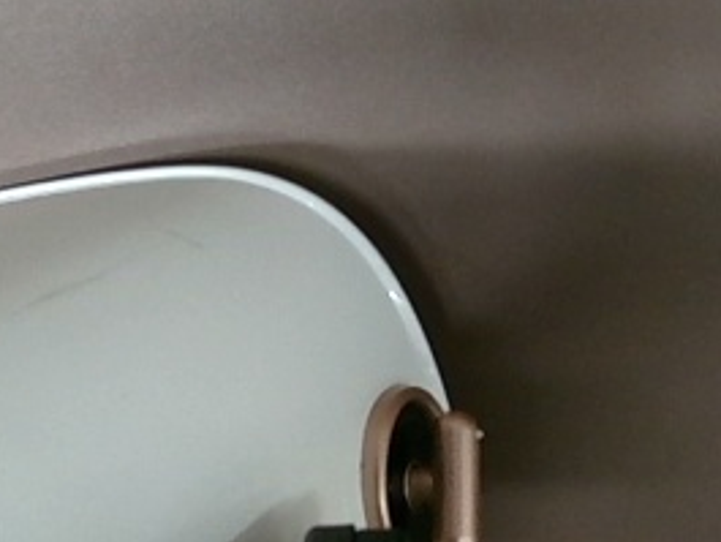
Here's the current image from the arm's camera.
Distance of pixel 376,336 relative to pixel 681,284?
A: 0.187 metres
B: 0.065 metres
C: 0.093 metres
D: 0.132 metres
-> B
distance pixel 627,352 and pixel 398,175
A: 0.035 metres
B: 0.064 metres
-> B
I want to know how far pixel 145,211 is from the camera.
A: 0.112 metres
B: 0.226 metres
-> B
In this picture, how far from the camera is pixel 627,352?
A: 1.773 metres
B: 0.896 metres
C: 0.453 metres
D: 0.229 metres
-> D
